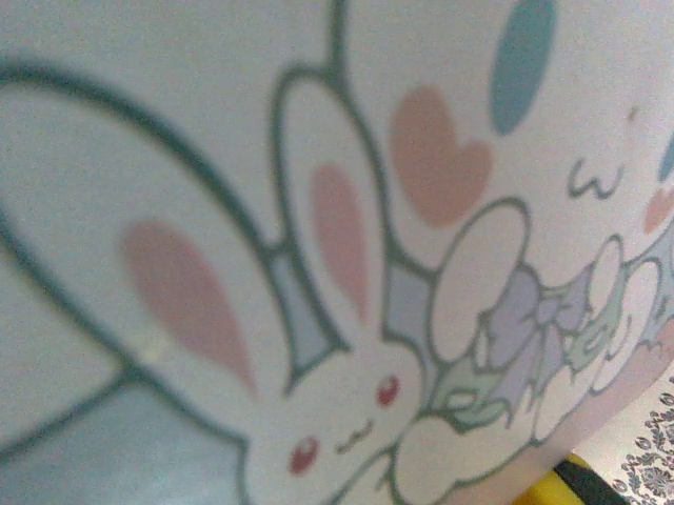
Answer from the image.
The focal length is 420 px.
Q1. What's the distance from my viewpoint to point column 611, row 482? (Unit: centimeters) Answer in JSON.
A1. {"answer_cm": 49.5}

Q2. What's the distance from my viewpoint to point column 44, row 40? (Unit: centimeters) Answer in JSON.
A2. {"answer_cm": 6.1}

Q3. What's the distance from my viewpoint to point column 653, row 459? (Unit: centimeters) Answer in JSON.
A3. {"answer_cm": 47.4}

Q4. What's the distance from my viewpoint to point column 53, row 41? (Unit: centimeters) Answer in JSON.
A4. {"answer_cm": 6.2}

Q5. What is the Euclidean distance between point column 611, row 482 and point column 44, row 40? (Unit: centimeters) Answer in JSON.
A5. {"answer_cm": 65.5}

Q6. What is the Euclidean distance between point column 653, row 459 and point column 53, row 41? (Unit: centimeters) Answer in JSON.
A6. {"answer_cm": 64.3}

